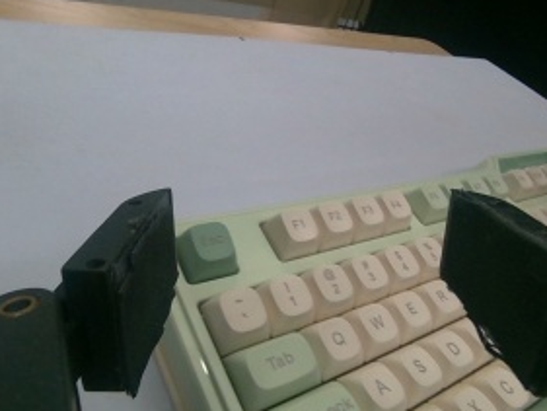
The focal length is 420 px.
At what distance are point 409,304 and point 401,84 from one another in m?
0.318

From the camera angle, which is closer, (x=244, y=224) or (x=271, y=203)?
(x=244, y=224)

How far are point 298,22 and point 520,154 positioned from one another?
160.5 cm

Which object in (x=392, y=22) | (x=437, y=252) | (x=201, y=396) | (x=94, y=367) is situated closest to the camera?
(x=94, y=367)

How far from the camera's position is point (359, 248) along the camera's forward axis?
177 mm

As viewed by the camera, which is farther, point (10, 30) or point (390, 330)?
point (10, 30)

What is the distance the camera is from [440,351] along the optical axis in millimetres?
150

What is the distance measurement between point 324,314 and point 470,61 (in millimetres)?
538

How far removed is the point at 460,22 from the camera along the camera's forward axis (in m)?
1.210

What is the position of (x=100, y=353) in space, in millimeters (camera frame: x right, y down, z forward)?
(-29, 25, 71)

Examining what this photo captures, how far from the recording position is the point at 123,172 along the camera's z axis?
215 mm

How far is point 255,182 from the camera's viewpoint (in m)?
0.241

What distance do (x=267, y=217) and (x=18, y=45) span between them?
0.718 ft

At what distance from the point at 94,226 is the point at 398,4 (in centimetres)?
151.5

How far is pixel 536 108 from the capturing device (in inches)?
19.94

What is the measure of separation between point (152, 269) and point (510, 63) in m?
1.212

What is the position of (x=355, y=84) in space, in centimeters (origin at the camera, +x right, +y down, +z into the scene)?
(7.5, -11.0, 38.9)

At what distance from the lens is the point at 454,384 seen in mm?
148

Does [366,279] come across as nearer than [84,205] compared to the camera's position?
Yes

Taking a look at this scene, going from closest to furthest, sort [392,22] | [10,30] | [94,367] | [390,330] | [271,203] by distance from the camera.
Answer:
[94,367]
[390,330]
[271,203]
[10,30]
[392,22]

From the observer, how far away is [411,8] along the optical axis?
1.382m

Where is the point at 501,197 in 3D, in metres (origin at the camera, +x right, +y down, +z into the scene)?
(0.129, -0.004, 0.241)

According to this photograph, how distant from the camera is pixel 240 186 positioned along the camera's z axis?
0.235 metres
